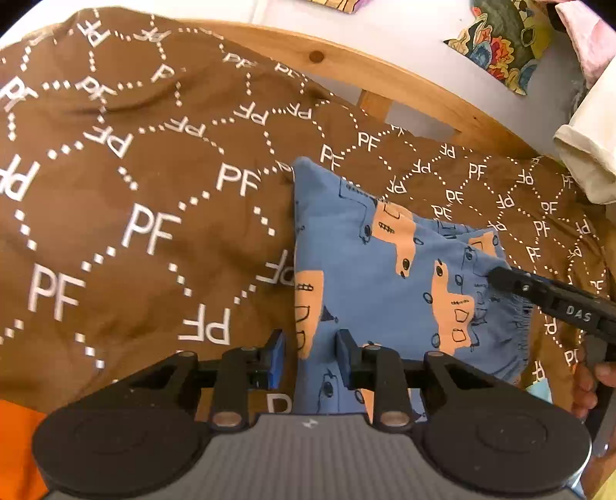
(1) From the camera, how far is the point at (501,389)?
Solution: 0.063 m
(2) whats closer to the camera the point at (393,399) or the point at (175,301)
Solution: the point at (393,399)
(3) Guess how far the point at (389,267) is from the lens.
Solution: 0.202 m
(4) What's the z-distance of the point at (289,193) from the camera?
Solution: 0.220 m
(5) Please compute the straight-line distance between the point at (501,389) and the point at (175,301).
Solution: 0.168 m
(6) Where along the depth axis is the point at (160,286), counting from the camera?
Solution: 0.153 m
